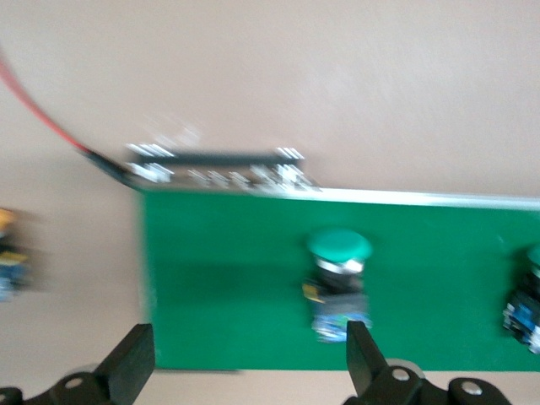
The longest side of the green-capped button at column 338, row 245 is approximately 4.7 cm.
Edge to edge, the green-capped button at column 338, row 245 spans 2.5 cm.
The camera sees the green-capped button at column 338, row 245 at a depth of 23.9 cm.
